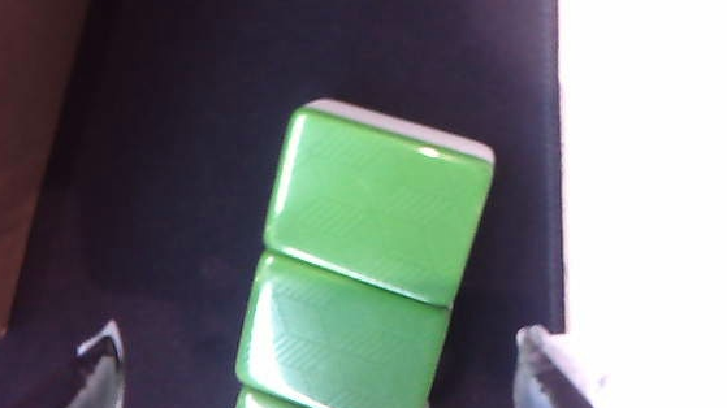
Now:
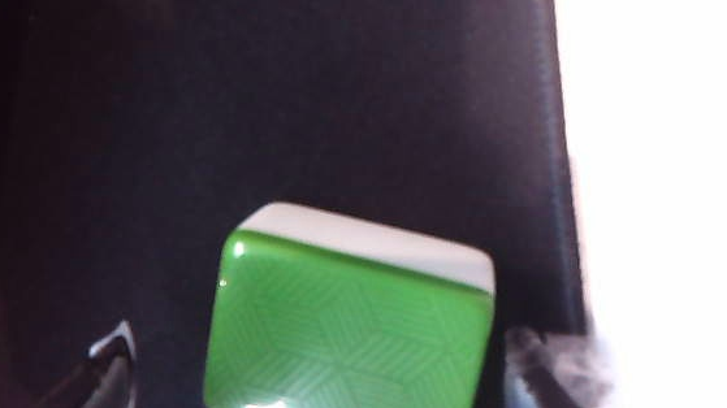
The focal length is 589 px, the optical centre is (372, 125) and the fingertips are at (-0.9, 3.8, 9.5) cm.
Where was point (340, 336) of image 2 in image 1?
[374, 189]
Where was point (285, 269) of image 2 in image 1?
[336, 137]
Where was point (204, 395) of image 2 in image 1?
[265, 233]
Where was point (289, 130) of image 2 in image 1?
[339, 43]
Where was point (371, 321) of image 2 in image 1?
[398, 178]
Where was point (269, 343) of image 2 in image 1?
[319, 193]
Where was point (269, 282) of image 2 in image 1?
[323, 147]
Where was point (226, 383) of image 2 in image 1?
[284, 223]
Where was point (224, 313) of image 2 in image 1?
[288, 168]
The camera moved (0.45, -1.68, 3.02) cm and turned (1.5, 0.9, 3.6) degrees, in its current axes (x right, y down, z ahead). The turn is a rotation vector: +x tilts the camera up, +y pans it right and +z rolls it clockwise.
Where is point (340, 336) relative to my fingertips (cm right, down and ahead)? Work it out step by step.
In image 1: (374, 189)
Lens distortion: small
Without the rotation = (374, 189) rotated by (-1.5, -0.9, -3.6) degrees = (369, 205)
Disparity in y = 205 − 336 = -131 px
Pixels from centre = 205 − 125 = 80 px
Depth = (focal length × move down − pixels from centre × move ahead) ÷ disparity = (589 × (-1.68) − 80 × 3.02) ÷ (-131) = (-989.52 − 241.6) ÷ (-131) = -1231.12 ÷ (-131) = 9.4 cm
Right of the camera = (x − centre x) × depth ÷ focal length = (340 − 372) × 9.4 ÷ 589 = -0.5 cm
Down from the camera = (y − centre y) × depth ÷ focal length = (336 − 125) × 9.4 ÷ 589 = 3.4 cm
Offset = (right, down, depth) − fingertips = (-0.5, 3.4, 9.4) − (-0.9, 3.8, 9.5) = (0.4, -0.4, -0.1) cm
Would closing now pinch that exact spot? yes
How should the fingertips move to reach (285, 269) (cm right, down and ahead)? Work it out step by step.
In image 1: (336, 137)
Lens distortion: small
Without the rotation = (336, 137) rotated by (-1.5, -0.9, -3.6) degrees = (328, 155)
Disparity in y = 155 − 269 = -114 px
Pixels from centre = 155 − 125 = 30 px
Depth = (focal length × move down − pixels from centre × move ahead) ÷ disparity = (589 × (-1.68) − 30 × 3.02) ÷ (-114) = (-989.52 − 90.6) ÷ (-114) = -1080.12 ÷ (-114) = 9.5 cm
Right of the camera = (x − centre x) × depth ÷ focal length = (285 − 372) × 9.5 ÷ 589 = -1.4 cm
Down from the camera = (y − centre y) × depth ÷ focal length = (269 − 125) × 9.5 ÷ 589 = 2.3 cm
Offset = (right, down, depth) − fingertips = (-1.4, 2.3, 9.5) − (-0.9, 3.8, 9.5) = (-0.5, -1.5, 0.0) cm
Would closing now pinch that exact spot? maybe
